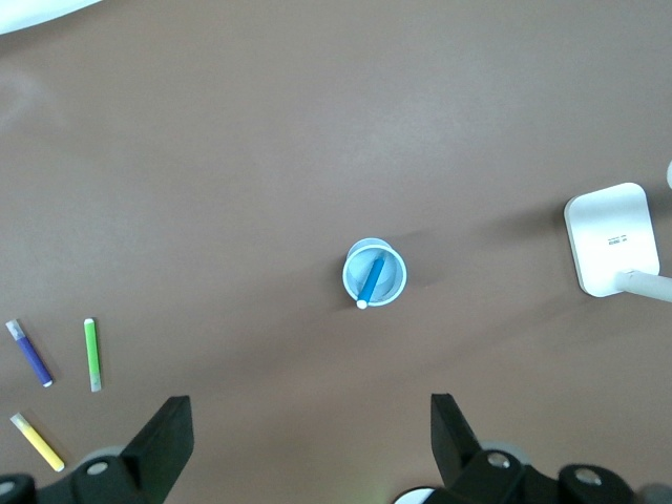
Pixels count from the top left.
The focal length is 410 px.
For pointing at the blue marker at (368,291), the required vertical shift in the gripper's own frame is down.
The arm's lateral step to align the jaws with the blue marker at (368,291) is 0.057 m to the right.
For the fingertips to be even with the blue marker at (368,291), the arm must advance 0.422 m.
